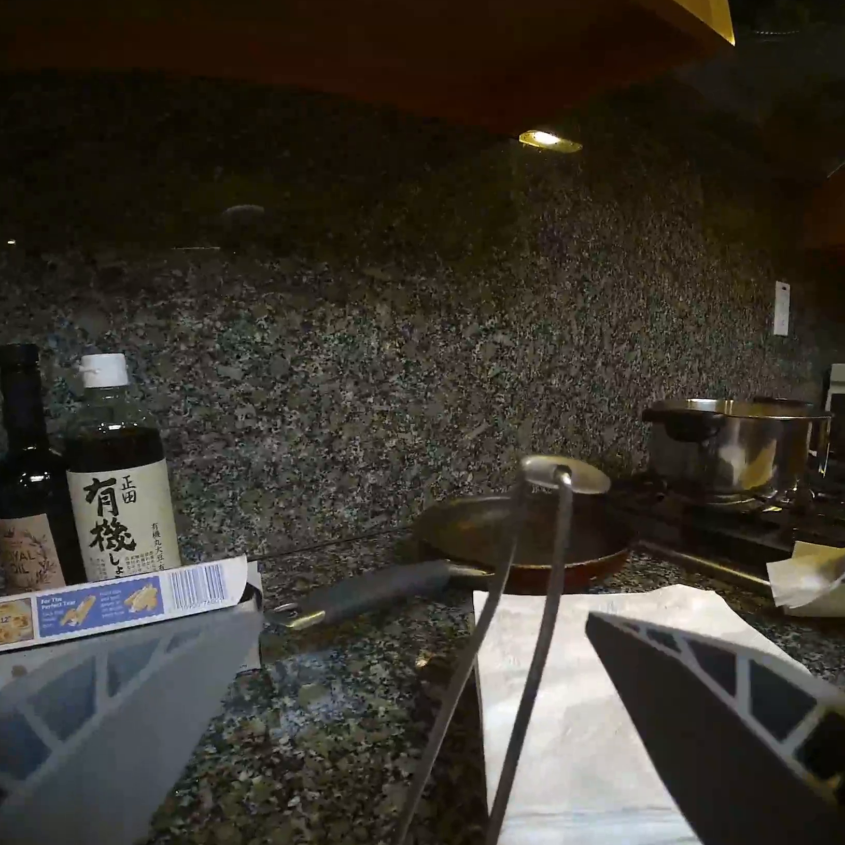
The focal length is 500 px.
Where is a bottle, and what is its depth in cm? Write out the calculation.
Location: (115, 451)
Edge pixels: (67, 471), (164, 456)
Size in pixels = √((164 − 67)² + (471 − 456)²) = 98 px
Actual size ≈ 6.4 cm
Depth = focal length × actual size / size in pixels = 500 × 6.4 / 98 = 32.7 cm
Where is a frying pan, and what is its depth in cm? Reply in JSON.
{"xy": [461, 533], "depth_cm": 50.2}
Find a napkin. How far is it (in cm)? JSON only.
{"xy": [595, 826], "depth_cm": 16.2}
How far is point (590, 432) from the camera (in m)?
0.726
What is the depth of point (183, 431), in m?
0.443
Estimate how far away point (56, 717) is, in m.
0.063
